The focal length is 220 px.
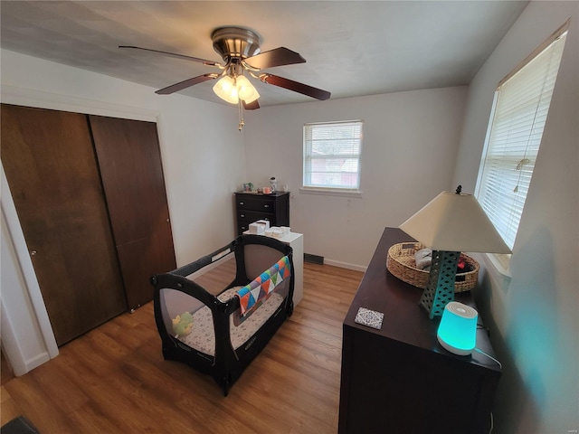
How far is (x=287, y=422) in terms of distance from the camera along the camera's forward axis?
1.39m

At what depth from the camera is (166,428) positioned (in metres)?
1.35

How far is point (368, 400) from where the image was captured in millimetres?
1006

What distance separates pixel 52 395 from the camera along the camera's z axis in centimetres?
154

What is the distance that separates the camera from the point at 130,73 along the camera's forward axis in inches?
78.6

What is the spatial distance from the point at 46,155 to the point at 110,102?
28.1 inches

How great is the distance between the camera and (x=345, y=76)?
2.08m

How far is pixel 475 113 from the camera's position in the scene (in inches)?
77.5

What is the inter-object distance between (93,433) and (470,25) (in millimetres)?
3224

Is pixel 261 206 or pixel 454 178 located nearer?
pixel 454 178

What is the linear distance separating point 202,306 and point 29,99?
79.8 inches

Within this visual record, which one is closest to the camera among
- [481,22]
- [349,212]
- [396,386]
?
[396,386]

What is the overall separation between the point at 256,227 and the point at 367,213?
1606mm

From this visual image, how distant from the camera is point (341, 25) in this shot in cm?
126

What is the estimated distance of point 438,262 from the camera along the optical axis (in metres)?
1.03

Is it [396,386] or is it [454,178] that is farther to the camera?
[454,178]

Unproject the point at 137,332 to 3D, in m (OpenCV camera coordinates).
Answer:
(-1.43, 1.09, 2.12)

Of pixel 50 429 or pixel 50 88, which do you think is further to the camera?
pixel 50 88

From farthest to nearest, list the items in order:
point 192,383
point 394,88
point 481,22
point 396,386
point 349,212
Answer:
point 349,212 → point 394,88 → point 192,383 → point 481,22 → point 396,386

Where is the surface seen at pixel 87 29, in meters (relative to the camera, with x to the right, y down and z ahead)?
(-1.17, -1.08, 1.29)

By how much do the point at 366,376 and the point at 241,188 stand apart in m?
3.25

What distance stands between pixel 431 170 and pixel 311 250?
1.95 m

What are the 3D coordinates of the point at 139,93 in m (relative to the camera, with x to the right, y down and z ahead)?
(-1.53, -1.26, 2.29)
